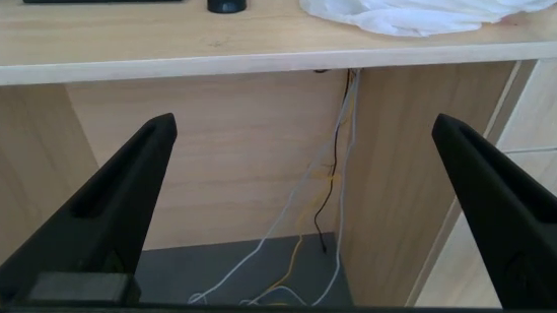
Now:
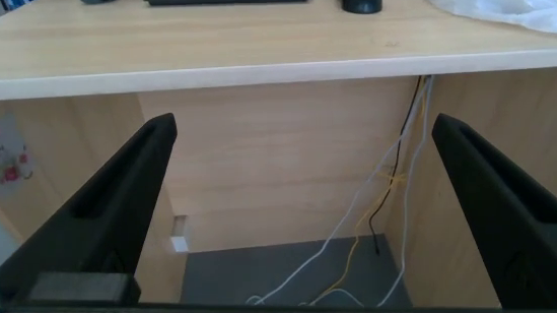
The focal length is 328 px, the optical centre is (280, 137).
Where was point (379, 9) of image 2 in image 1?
[242, 9]
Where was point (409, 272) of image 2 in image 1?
[350, 269]
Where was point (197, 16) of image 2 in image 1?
[61, 15]
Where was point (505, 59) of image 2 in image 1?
[325, 59]
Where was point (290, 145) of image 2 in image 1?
[226, 143]
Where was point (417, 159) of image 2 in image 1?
[351, 158]
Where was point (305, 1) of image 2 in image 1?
[181, 0]
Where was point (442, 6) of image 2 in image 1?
[303, 7]
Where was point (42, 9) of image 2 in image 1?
out of view
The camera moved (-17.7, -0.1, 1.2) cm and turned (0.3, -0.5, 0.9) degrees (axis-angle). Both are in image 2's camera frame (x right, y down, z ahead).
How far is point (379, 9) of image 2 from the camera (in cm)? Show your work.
Same point in image 1: (242, 9)
Lens distortion: small
Without the rotation = (242, 9) rotated by (-0.3, 0.5, -0.9) degrees = (243, 12)
Shift in x = 243 - 379 = -136 px
Pixels from centre = 243 - 280 = -37 px
Depth = (focal length · move right - pixels from centre · move ahead) / shift = (328 · (-17.7) - (-37) · 1.2) / (-136) = (-5805.6 - (-44.4)) / (-136) = -5761.2 / (-136) = 42.4 cm
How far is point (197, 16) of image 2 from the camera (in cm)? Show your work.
Same point in image 1: (61, 15)
Lens distortion: small
Without the rotation = (61, 15) rotated by (-0.3, 0.5, -0.9) degrees = (64, 21)
Shift in x = 64 - 197 = -133 px
Pixels from centre = 64 - 280 = -216 px
Depth = (focal length · move right - pixels from centre · move ahead) / shift = (328 · (-17.7) - (-216) · 1.2) / (-133) = (-5805.6 - (-259.2)) / (-133) = -5546.4 / (-133) = 41.7 cm
